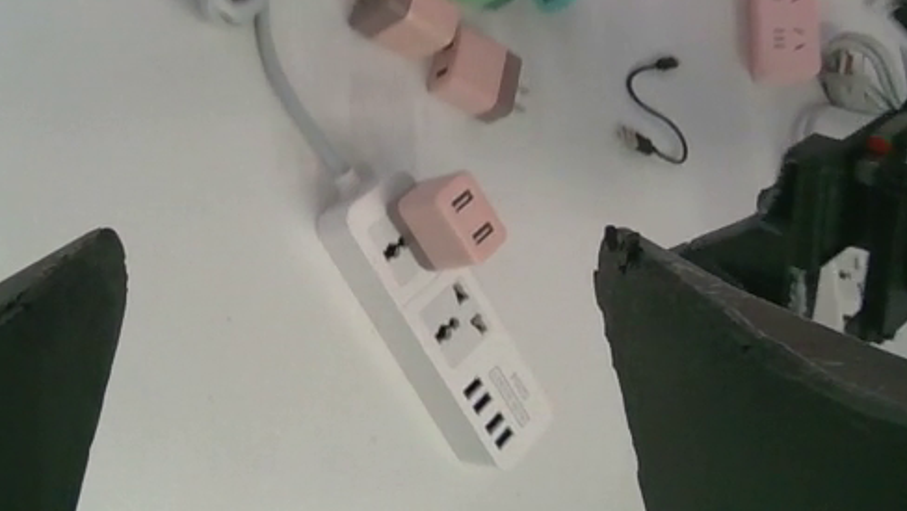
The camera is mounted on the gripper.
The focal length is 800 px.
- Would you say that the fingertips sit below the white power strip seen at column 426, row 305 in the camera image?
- No.
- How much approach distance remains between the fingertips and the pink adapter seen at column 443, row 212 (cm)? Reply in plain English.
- Looking down the gripper's axis, the fingertips are behind the pink adapter seen at column 443, row 212 by 12.5 cm.
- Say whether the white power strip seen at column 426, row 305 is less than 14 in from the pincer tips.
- Yes
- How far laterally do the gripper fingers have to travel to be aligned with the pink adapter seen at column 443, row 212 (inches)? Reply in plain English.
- The side-to-side move that centers the gripper on the pink adapter seen at column 443, row 212 is 1.4 in right.
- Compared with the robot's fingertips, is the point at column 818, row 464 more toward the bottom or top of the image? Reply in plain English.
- The point at column 818, row 464 is nearer the bottom of the image than the robot's fingertips.
